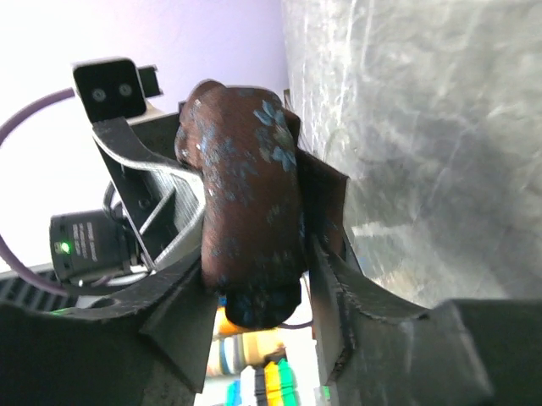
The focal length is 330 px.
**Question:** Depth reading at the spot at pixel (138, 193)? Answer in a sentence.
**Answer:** The distance between the lens and the spot at pixel (138, 193) is 19.7 centimeters.

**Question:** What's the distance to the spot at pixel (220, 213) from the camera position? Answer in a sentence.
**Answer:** Along the camera's viewing axis, the spot at pixel (220, 213) is 11.0 centimeters out.

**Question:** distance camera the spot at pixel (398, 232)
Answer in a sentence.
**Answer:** The distance from the camera to the spot at pixel (398, 232) is 20.6 centimeters.

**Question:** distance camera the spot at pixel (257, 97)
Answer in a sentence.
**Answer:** From where the picture was taken, the spot at pixel (257, 97) is about 11.8 centimeters away.

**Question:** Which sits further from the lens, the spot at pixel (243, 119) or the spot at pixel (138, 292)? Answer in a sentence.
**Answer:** Given the spot at pixel (138, 292) and the spot at pixel (243, 119), the farther one from the lens is the spot at pixel (243, 119).

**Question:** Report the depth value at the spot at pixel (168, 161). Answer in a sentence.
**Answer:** Seen from the camera, the spot at pixel (168, 161) lies at a depth of 16.2 centimeters.

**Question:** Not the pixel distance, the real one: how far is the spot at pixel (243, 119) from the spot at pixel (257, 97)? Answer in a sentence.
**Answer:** Going straight from the spot at pixel (243, 119) to the spot at pixel (257, 97) covers 1.1 centimeters.

